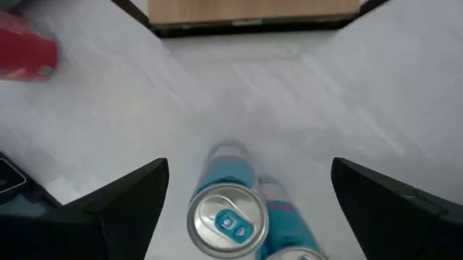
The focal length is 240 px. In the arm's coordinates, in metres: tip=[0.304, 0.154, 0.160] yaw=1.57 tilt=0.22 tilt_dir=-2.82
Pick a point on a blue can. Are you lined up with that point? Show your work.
Blue can: at (227, 216)
Spot straight below the gripper: (250, 124)
Offset right in the image ≈ -0.015 m
Offset up in the image ≈ -0.041 m
Image right, in the arm's axes = (cos(yaw), sin(yaw)) = (cos(1.57), sin(1.57)) = (0.001, 1.000)
Image up, in the arm's axes = (-sin(yaw), cos(yaw)) = (-1.000, 0.001)
Move = offset right × image right + offset up × image up = -0.015 × (0.001, 1.000) + (-0.041) × (-1.000, 0.001) = (0.041, -0.015) m
Goal = tip + move = (0.304, 0.154) + (0.041, -0.015) = (0.345, 0.139) m
Length of the move = √(0.041² + (-0.015)²) = 0.044 m
Lined up (within 0.02 m)? 0.044 ≥ 0.02, so no
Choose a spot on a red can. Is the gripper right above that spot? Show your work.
Red can: at (27, 50)
Spot straight below the gripper: (250, 124)
Offset right in the image ≈ -0.207 m
Offset up in the image ≈ 0.075 m
Image right, in the arm's axes = (cos(yaw), sin(yaw)) = (cos(1.57), sin(1.57)) = (0.001, 1.000)
Image up, in the arm's axes = (-sin(yaw), cos(yaw)) = (-1.000, 0.001)
Move = offset right × image right + offset up × image up = -0.207 × (0.001, 1.000) + 0.075 × (-1.000, 0.001) = (-0.075, -0.207) m
Goal = tip + move = (0.304, 0.154) + (-0.075, -0.207) = (0.229, -0.053) m
Length of the move = √((-0.075)² + (-0.207)²) = 0.220 m
Lined up (within 0.02 m)? 0.220 ≥ 0.02, so no
